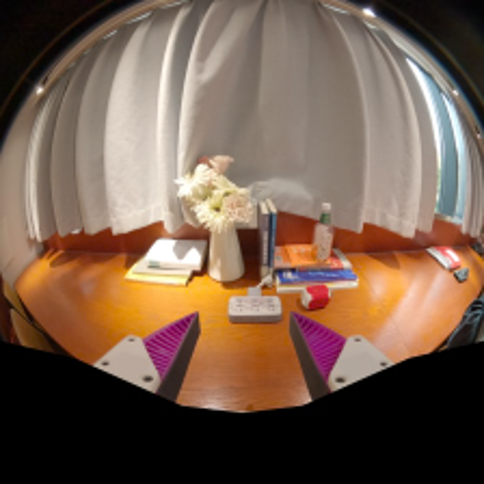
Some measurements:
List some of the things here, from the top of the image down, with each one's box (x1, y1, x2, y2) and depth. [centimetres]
flower bouquet: [175, 156, 253, 281]; 49.8 cm
upright book: [257, 201, 270, 279]; 55.7 cm
clear plastic bottle: [313, 203, 335, 261]; 57.3 cm
white vase: [207, 227, 244, 283]; 61.7 cm
white book: [145, 238, 207, 270]; 68.2 cm
orange book: [274, 244, 352, 270]; 67.2 cm
blue book: [277, 268, 357, 285]; 61.2 cm
yellow notebook: [125, 268, 190, 285]; 62.7 cm
red and white packet: [300, 285, 331, 309]; 47.0 cm
white power strip: [229, 296, 283, 322]; 48.0 cm

